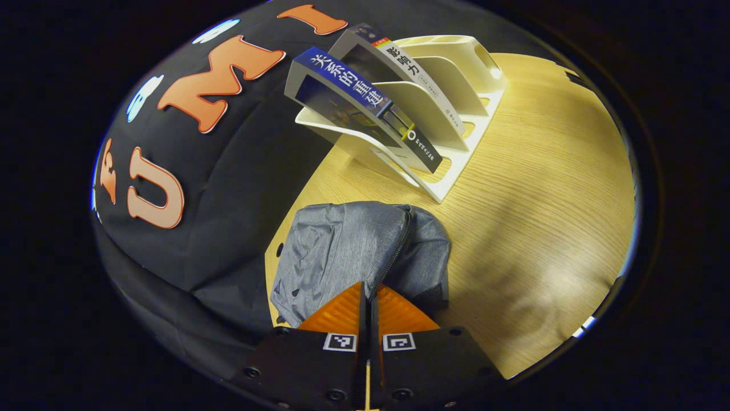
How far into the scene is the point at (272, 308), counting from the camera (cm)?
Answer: 40.8
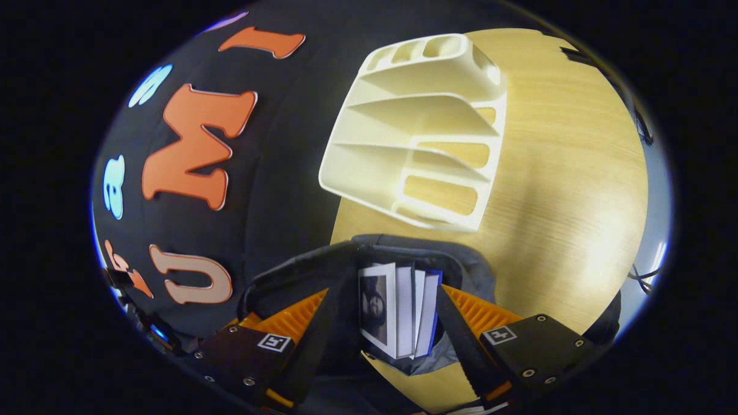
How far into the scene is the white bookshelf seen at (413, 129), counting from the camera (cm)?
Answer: 38.2
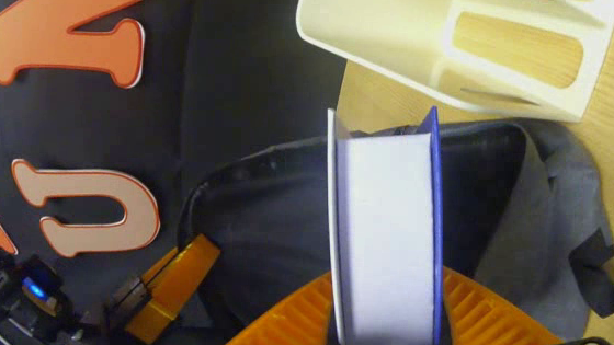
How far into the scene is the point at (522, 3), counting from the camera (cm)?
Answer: 26.6
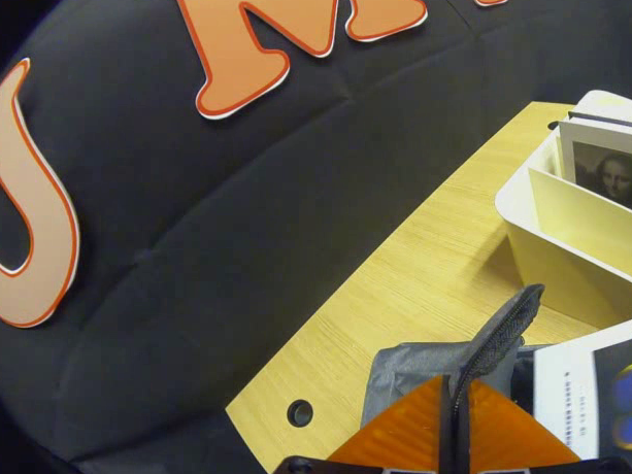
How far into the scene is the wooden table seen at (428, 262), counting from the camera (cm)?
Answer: 55.6
